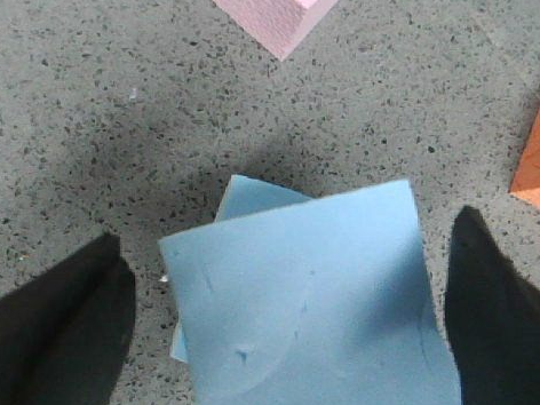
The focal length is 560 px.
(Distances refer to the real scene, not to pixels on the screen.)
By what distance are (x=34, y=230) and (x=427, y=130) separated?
17.4 cm

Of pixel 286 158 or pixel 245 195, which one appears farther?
pixel 286 158

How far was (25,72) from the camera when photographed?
23.6cm

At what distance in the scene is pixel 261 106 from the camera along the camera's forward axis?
24.8 centimetres

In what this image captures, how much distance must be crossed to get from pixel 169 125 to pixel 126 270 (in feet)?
0.47

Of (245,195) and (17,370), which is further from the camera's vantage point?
(245,195)

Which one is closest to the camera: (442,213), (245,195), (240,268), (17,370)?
(17,370)

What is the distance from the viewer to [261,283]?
0.12m

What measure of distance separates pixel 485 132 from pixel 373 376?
6.82 inches

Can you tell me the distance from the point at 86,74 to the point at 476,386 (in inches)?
7.79

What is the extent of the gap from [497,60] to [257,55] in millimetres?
118

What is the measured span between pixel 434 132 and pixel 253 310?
166mm

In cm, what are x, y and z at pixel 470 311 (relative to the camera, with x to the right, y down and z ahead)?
(3.8, 2.1, 10.7)

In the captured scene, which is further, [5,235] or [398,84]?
[398,84]

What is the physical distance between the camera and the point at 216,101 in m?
0.24

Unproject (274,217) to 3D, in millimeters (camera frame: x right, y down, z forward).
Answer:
(1, 3, 126)

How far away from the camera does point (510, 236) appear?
25.8 centimetres

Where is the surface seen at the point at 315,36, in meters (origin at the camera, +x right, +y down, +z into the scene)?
(0.021, -0.077, 0.254)

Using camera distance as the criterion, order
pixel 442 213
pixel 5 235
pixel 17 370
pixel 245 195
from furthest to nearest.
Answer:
1. pixel 442 213
2. pixel 5 235
3. pixel 245 195
4. pixel 17 370

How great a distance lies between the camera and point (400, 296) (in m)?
0.13

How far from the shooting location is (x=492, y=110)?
0.26 meters

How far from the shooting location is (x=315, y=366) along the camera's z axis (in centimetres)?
12.4

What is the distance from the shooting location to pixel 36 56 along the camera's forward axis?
23.7 centimetres
